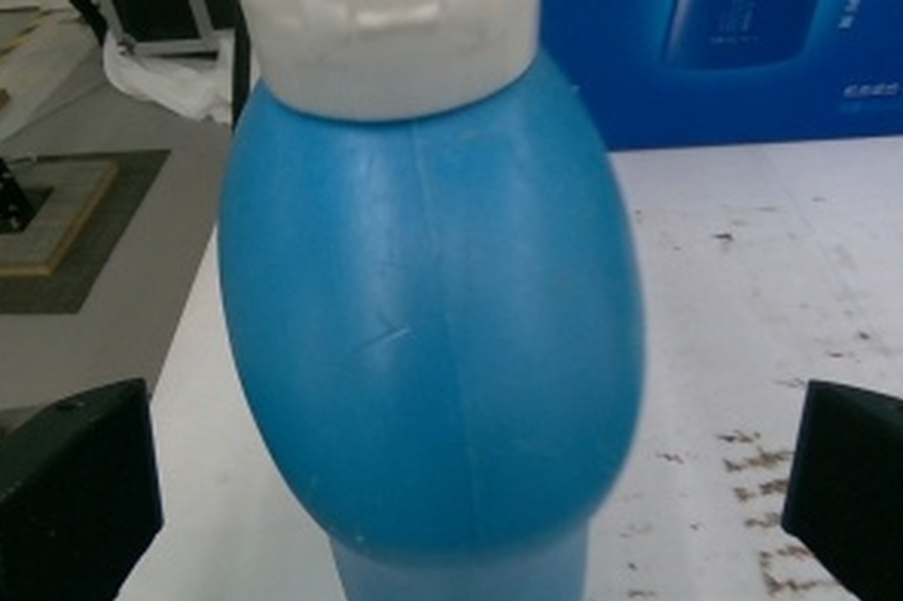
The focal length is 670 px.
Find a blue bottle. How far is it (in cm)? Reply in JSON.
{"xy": [431, 349], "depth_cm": 6.7}
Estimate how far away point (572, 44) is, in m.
0.323
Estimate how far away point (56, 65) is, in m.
2.159
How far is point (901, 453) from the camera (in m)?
0.076
